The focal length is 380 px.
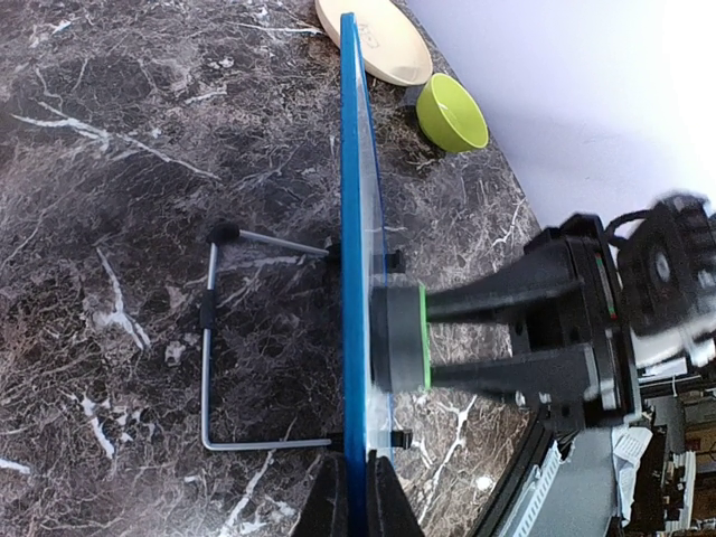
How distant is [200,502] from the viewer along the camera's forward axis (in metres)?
0.203

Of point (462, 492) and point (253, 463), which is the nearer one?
point (253, 463)

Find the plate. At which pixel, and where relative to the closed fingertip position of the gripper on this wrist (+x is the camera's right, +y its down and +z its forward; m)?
(375, 38), offset (0.035, -0.371, 0.368)

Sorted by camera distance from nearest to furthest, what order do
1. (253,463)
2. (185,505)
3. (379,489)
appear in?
(379,489) < (185,505) < (253,463)

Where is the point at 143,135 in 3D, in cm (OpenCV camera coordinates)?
(-15.1, -9.9, 24.4)

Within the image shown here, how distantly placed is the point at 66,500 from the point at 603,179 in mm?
813

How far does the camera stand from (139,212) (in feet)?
0.757

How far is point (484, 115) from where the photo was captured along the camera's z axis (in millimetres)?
679

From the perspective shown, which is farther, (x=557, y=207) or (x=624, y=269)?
(x=557, y=207)

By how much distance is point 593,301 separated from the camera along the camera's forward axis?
0.142 metres

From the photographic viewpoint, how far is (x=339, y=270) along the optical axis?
1.061ft

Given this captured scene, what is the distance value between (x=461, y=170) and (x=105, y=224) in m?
0.437

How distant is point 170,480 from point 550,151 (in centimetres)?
73.6

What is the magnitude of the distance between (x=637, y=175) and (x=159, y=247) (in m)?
0.716

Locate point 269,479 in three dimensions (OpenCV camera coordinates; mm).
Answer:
(-55, 145, 236)

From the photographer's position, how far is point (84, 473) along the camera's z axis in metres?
0.165

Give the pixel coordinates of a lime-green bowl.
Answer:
(453, 112)

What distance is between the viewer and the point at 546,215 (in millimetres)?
682

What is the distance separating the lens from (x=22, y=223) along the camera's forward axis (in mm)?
178
